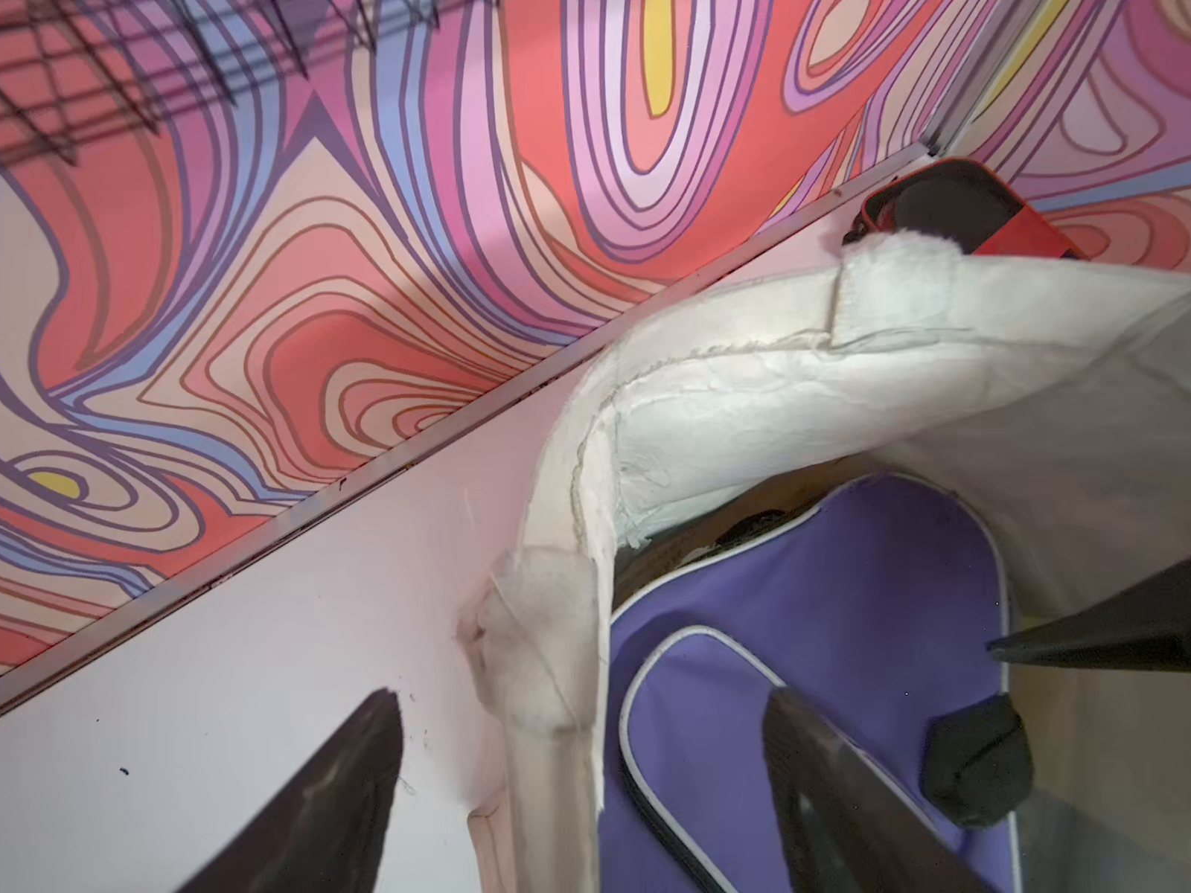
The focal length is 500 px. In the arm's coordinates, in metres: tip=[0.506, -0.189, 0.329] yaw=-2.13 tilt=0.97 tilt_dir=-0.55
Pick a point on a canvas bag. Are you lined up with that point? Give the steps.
Canvas bag: at (1079, 392)
Where the gripper would land, going straight down: (584, 729)
Gap right in the picture: about 0.184 m
Gap up in the picture: about 0.101 m
Picture right, in the arm's axes = (cos(yaw), sin(yaw)) = (cos(-2.13), sin(-2.13)) = (-0.531, -0.848)
Picture up, in the arm's axes = (-sin(yaw), cos(yaw)) = (0.848, -0.531)
Move = gap right * picture right + gap up * picture up = 0.184 * (-0.531, -0.848) + 0.101 * (0.848, -0.531) = (-0.012, -0.210) m
New position = tip + move = (0.506, -0.189) + (-0.012, -0.210) = (0.494, -0.399) m
Length of the move = sqrt((-0.012)^2 + (-0.210)^2) = 0.210 m
Lined up (within 0.02 m)? 0.210 >= 0.02, so no
